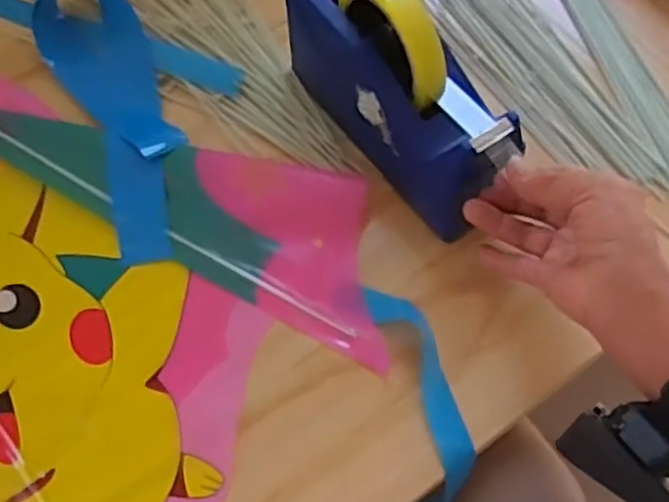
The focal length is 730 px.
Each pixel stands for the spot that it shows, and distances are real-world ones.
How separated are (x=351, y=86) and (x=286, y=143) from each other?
7.6 centimetres

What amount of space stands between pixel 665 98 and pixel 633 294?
278 millimetres

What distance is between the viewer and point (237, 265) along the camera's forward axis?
54.7 cm

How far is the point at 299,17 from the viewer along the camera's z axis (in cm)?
55.9

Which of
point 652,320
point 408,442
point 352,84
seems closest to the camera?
point 652,320

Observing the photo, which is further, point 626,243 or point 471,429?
point 471,429

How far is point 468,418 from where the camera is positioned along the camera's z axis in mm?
491

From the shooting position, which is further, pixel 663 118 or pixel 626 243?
pixel 663 118

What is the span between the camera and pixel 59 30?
646mm

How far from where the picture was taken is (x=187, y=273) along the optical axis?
0.551 m

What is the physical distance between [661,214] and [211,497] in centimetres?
38.6

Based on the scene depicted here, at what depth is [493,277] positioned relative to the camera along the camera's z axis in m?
0.525

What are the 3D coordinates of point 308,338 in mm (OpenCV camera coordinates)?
(-18, 64, 518)

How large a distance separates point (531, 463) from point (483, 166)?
0.199m

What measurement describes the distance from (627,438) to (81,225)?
0.421 metres

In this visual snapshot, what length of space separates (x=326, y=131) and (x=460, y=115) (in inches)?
5.24

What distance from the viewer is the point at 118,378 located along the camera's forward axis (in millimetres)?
515

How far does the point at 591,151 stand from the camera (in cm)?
56.9

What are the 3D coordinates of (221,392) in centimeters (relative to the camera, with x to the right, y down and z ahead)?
(-7.8, 10.0, 50.2)

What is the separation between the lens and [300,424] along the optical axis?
488 mm

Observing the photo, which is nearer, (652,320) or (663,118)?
(652,320)

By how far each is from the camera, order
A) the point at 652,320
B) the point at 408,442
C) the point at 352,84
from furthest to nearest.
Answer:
the point at 352,84 → the point at 408,442 → the point at 652,320

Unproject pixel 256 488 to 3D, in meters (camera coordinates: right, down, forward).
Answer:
(-0.052, 0.159, 0.470)
